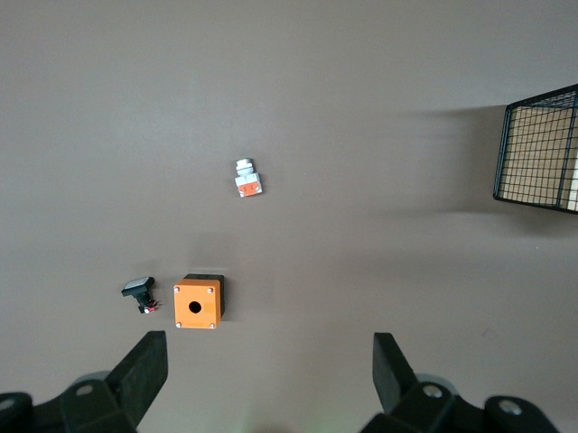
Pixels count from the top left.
The estimated depth of pixel <178, 106> from the camera is 60 cm.
Pixel <449, 134> appears at a camera distance of 58 cm.
The range from the camera to pixel <249, 66> is 58 cm.
The camera is separated from pixel <266, 263> by 64 cm.
The real-world distance between pixel <249, 66> and pixel <164, 17> is approximately 16 cm.
